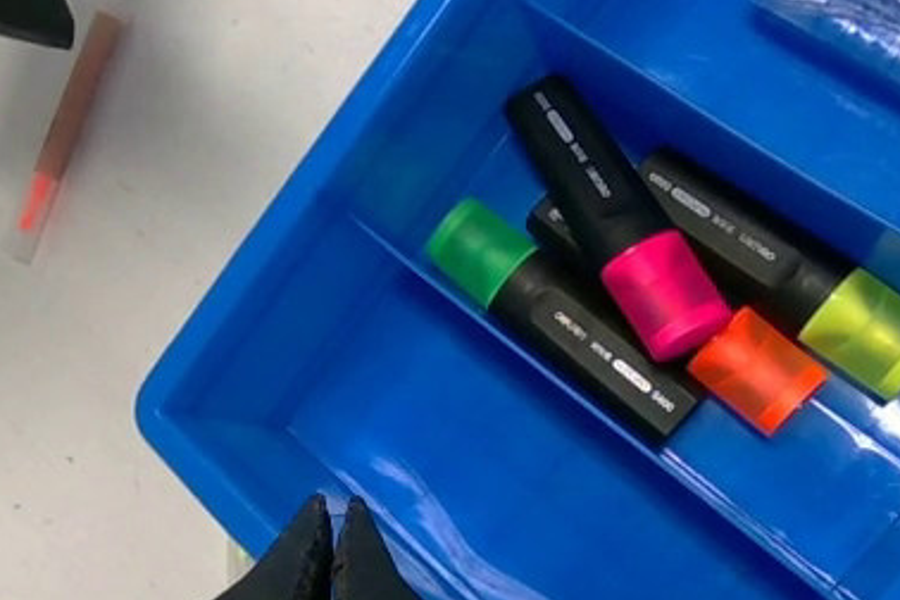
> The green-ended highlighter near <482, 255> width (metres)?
0.03 m
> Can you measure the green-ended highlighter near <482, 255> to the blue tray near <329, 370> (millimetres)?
73 mm
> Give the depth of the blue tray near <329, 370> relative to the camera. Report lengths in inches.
14 in
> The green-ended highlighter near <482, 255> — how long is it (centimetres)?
10 cm
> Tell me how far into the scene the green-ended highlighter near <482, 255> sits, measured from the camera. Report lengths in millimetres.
313 mm
